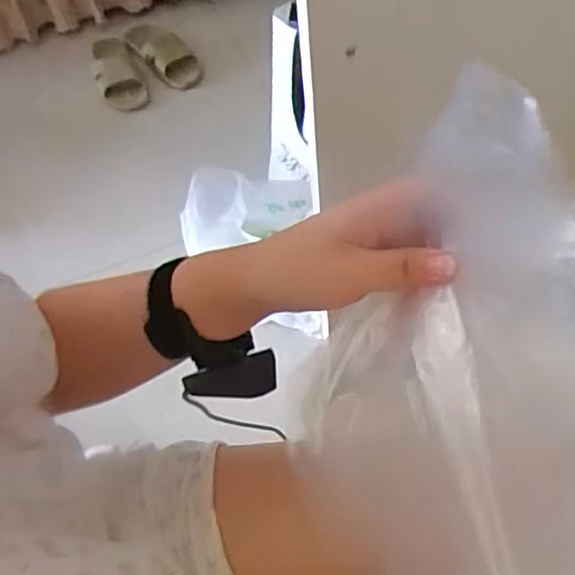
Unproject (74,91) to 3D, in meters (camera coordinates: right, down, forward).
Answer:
(-0.515, -0.475, 1.601)

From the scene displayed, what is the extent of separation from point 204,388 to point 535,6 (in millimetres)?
467

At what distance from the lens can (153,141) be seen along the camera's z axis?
1585 mm

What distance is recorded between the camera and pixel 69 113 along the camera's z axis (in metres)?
1.60

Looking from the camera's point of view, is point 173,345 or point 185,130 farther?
point 185,130

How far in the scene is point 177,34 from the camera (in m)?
1.66

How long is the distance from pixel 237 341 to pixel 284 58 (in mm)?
700

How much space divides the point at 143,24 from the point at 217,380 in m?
1.54

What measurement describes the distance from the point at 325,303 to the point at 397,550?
20.8cm

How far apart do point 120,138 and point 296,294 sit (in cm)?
138.2

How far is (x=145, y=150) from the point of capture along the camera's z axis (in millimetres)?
1600

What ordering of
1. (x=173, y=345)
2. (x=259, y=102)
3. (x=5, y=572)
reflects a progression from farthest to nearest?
(x=259, y=102)
(x=173, y=345)
(x=5, y=572)

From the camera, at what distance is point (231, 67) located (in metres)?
1.59

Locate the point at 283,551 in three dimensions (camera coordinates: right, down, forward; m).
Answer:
(-0.003, 0.203, 0.437)

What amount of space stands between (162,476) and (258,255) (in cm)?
21.0

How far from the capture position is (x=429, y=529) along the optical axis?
411 mm

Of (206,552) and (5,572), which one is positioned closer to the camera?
(5,572)

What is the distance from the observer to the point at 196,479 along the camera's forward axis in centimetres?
45.7

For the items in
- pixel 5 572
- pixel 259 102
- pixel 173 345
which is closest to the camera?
pixel 5 572

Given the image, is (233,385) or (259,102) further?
(259,102)

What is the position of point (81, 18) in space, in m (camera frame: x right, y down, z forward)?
(-0.543, -0.715, 1.765)

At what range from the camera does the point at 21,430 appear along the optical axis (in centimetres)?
33.0

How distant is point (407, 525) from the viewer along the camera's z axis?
418mm
